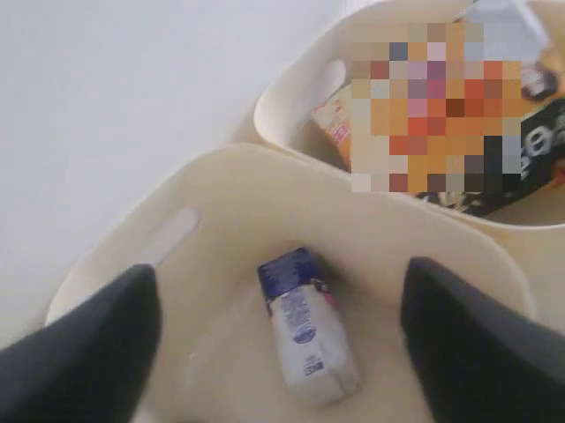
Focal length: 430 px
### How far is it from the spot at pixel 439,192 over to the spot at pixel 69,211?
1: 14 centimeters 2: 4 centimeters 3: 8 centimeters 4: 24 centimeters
4

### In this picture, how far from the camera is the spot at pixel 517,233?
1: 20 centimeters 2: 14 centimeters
1

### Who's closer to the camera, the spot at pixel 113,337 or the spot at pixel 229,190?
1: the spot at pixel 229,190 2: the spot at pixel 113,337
2

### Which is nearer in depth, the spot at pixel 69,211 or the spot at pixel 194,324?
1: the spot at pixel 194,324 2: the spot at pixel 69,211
2

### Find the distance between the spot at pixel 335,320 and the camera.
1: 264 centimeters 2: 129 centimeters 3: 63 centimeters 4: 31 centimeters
4

